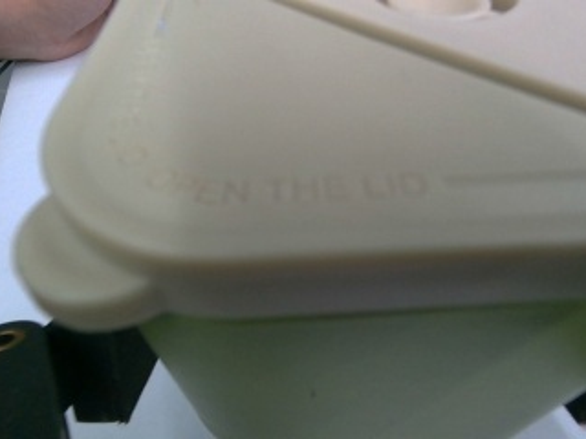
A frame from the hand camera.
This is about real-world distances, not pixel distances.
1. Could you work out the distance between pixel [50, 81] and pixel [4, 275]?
159 mm.
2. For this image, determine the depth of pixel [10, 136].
231 mm.
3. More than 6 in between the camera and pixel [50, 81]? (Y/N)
Y.
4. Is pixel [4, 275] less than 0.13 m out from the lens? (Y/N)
N.
